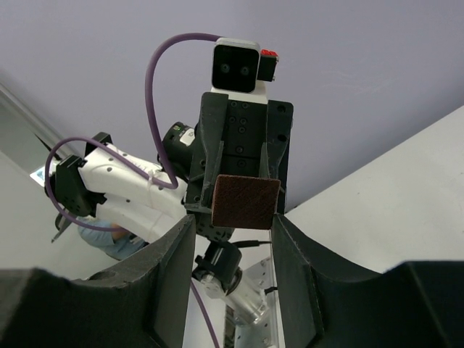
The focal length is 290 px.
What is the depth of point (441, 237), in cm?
40.9
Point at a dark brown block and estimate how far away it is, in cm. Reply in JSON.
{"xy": [246, 205], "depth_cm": 13.8}
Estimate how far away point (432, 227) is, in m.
0.43
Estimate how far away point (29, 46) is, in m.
0.64
